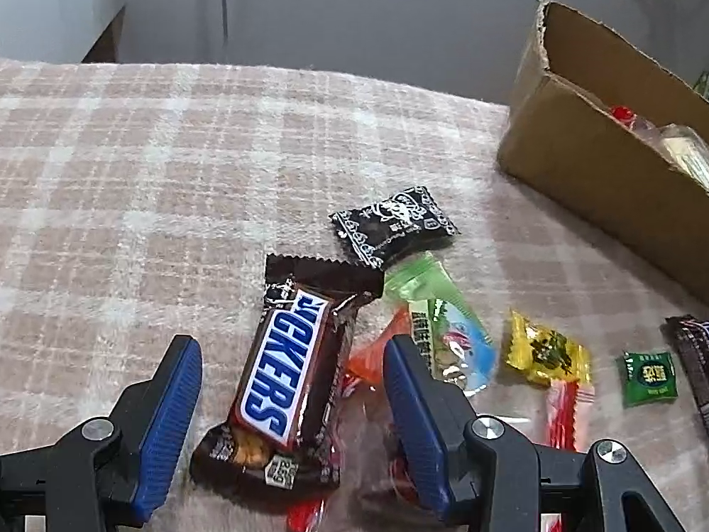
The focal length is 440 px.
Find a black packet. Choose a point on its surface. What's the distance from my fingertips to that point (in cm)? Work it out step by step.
Where the fingertips would meet: at (292, 345), depth ≈ 13.1 cm
Black packet: at (394, 226), depth ≈ 16.4 cm
Ahead = object depth - fingertip depth = 16.4 - 13.1 = 3.3 cm
Right of the fingertips ≈ 3.9 cm
Down from the fingertips ≈ -3.7 cm
Distance = sqrt(ahead^2 + right^2 + down^2) = sqrt(3.3^2 + 3.9^2 + (-3.7)^2) = 6.3 cm
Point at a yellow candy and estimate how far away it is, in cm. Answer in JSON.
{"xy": [546, 351], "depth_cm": 13.7}
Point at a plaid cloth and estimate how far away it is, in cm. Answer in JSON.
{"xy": [18, 201], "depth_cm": 15.8}
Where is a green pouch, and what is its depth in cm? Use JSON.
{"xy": [436, 329], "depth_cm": 13.3}
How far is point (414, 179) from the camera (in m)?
0.194
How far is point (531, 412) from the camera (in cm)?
13.1
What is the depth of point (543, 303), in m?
0.160
